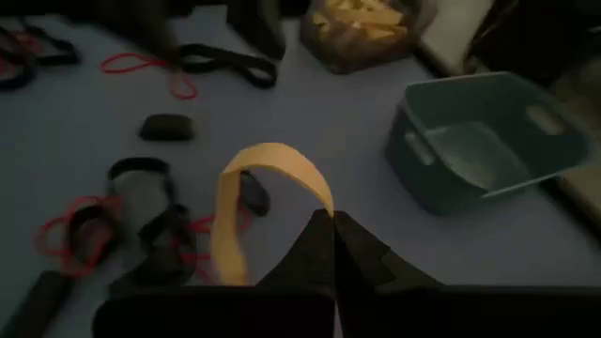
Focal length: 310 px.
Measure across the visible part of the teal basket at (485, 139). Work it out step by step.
Actual size: about 21.6 cm
Edges: (392, 167), (556, 101)
Size in the image = sqrt((556 - 392)^2 + (167 - 101)^2) = 177 px
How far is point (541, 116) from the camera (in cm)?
38.0
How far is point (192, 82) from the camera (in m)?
0.403
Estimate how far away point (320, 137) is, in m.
0.382
